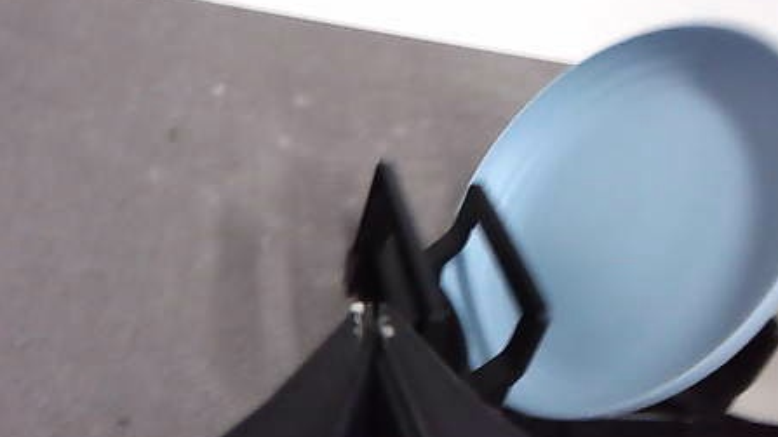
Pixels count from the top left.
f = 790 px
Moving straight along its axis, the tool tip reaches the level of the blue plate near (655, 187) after 0.24 meters.
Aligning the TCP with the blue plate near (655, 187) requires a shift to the right.
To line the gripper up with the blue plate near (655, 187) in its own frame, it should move 0.14 meters to the right and 0.07 meters down.
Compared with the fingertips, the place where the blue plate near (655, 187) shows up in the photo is higher.
